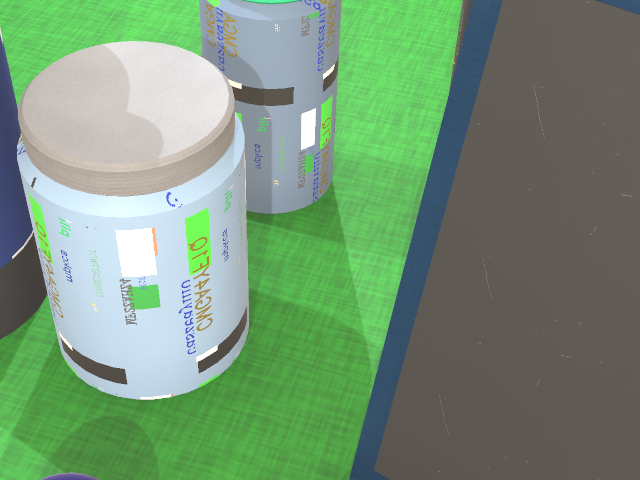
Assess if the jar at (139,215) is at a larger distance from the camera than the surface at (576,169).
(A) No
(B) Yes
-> (B)
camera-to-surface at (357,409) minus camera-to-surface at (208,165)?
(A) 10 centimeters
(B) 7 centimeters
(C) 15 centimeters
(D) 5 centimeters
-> (B)
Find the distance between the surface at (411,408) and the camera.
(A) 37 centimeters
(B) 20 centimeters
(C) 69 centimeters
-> (A)
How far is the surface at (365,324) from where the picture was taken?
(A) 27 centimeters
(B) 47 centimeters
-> (B)
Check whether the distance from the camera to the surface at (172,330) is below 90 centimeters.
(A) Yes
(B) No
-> (A)
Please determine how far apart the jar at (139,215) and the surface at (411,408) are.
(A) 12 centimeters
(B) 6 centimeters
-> (A)
